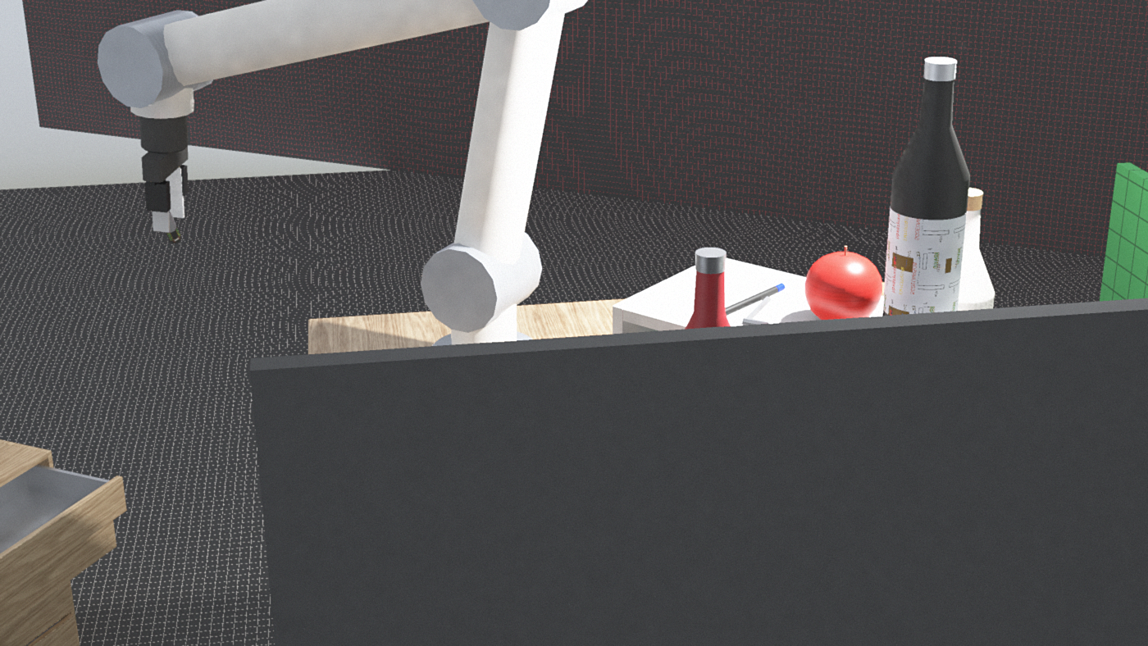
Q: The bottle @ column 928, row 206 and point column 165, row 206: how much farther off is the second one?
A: That's about 0.6 m.
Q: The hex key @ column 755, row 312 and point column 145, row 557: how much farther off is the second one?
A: That's about 1.7 m.
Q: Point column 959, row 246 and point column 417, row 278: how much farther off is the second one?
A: That's about 3.4 m.
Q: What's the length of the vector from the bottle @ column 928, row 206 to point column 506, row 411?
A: I get 0.7 m.
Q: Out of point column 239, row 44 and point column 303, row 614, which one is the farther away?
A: Point column 239, row 44 is more distant.
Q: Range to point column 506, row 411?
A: 1.0 m or so.
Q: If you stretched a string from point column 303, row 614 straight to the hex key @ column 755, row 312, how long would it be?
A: Looks like 0.8 m.
